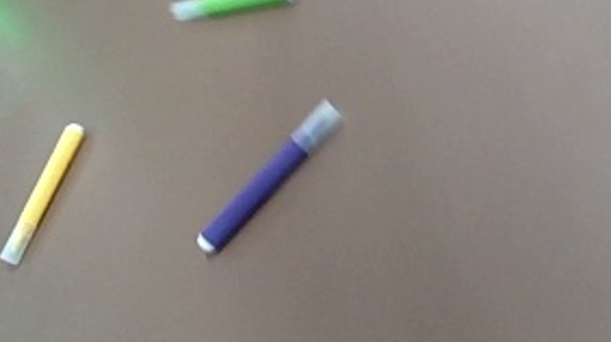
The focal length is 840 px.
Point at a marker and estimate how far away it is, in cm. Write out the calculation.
Location: (321, 122)
Opposite edges: (202, 247), (334, 109)
Span in the image = √((334 - 202)² + (247 - 109)²) = 191 px
Real span ≈ 13.0 cm
Distance = focal length × real span / span in the image = 840 × 13.0 / 191 = 57.2 cm
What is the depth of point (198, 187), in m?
0.621
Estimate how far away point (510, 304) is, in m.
0.439
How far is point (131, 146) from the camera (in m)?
0.694
